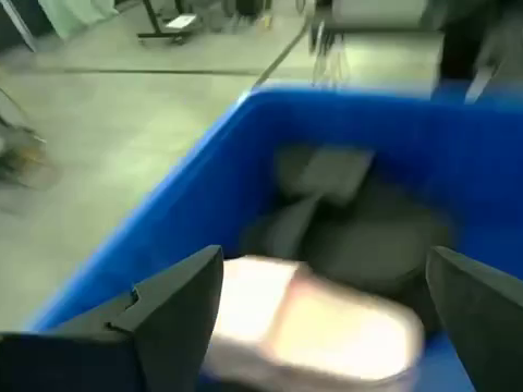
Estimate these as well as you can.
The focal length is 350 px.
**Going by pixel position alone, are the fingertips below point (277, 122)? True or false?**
True

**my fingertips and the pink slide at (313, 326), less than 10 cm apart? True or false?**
False

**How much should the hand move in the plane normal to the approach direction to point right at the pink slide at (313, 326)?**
1.0 cm right, 20.0 cm down

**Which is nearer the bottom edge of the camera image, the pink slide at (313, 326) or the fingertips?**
The pink slide at (313, 326)

